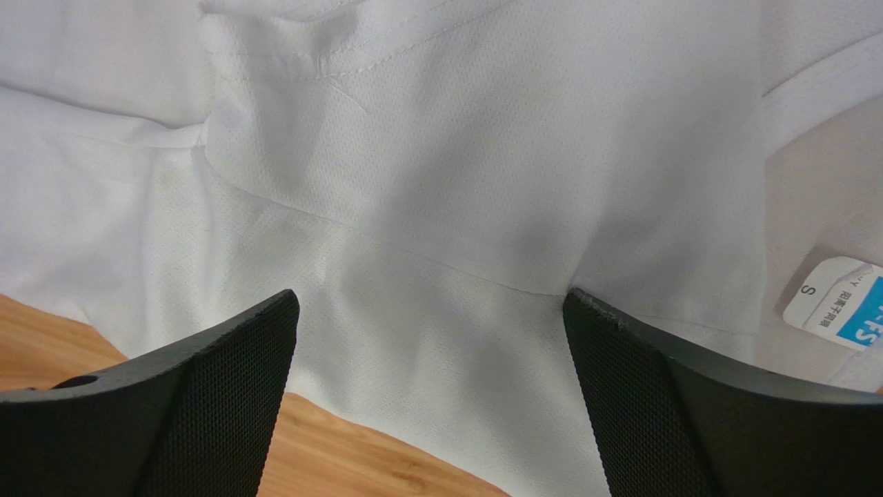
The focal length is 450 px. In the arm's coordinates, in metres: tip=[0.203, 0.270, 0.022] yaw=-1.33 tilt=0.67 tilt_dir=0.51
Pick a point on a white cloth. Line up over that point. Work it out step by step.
White cloth: pixel (455, 156)
Going straight down, the gripper lands at: (440, 288)
Error right in the image ≈ 0.006 m
Error up in the image ≈ 0.046 m
Image right, in the arm's axes = (cos(yaw), sin(yaw)) = (cos(-1.33), sin(-1.33)) = (0.238, -0.971)
Image up, in the arm's axes = (-sin(yaw), cos(yaw)) = (0.971, 0.238)
Move = error right · image right + error up · image up = 0.006 · (0.238, -0.971) + 0.046 · (0.971, 0.238) = (0.046, 0.005) m
Target = tip + move = (0.203, 0.270) + (0.046, 0.005) = (0.249, 0.275) m
Length of the move = √(0.046² + 0.005²) = 0.046 m
Lined up to begin with (within 0.02 m)? 0.046 ≥ 0.02, so no
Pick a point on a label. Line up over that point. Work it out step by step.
Label: pixel (835, 308)
Going straight down, the gripper lands at: (440, 288)
Error right in the image ≈ 0.123 m
Error up in the image ≈ 0.000 m
Image right, in the arm's axes = (cos(yaw), sin(yaw)) = (cos(-1.33), sin(-1.33)) = (0.238, -0.971)
Image up, in the arm's axes = (-sin(yaw), cos(yaw)) = (0.971, 0.238)
Move = error right · image right + error up · image up = 0.123 · (0.238, -0.971) + 0.000 · (0.971, 0.238) = (0.029, -0.119) m
Target = tip + move = (0.203, 0.270) + (0.029, -0.119) = (0.232, 0.151) m
Length of the move = √(0.029² + (-0.119)²) = 0.122 m
Lined up to begin with (within 0.02 m)? 0.122 ≥ 0.02, so no
